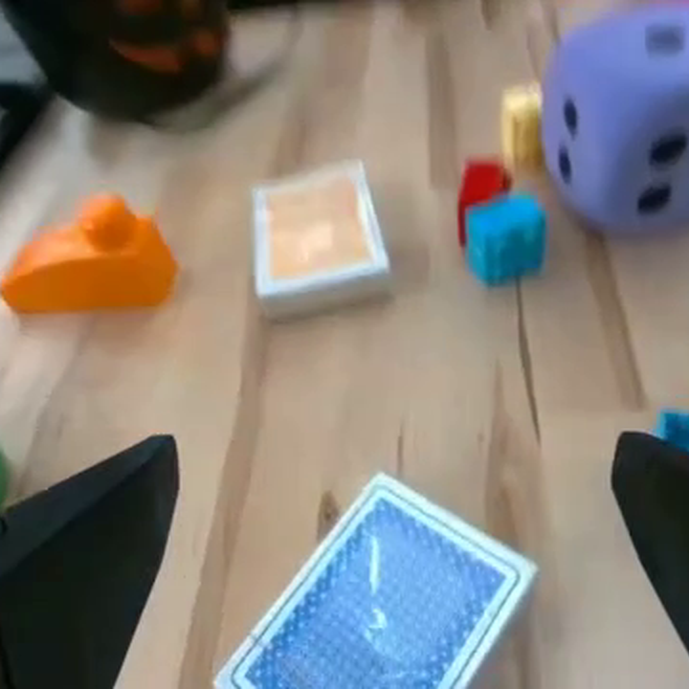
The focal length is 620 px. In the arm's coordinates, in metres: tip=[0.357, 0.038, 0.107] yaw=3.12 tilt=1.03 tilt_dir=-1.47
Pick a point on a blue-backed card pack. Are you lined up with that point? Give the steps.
Blue-backed card pack: pixel (397, 605)
Going straight down, the gripper lands at: (444, 619)
Gap right in the image ≈ -0.014 m
Gap up in the image ≈ 0.005 m
Image right, in the arm's axes = (cos(yaw), sin(yaw)) = (cos(3.12), sin(3.12)) = (-1.000, 0.022)
Image up, in the arm's axes = (-sin(yaw), cos(yaw)) = (-0.022, -1.000)
Move = gap right × image right + gap up × image up = -0.014 × (-1.000, 0.022) + 0.005 × (-0.022, -1.000) = (0.014, -0.005) m
Target = tip + move = (0.357, 0.038) + (0.014, -0.005) = (0.371, 0.033) m
Length of the move = √(0.014² + (-0.005)²) = 0.015 m
Lined up (within 0.02 m)? 0.015 < 0.02, so yes
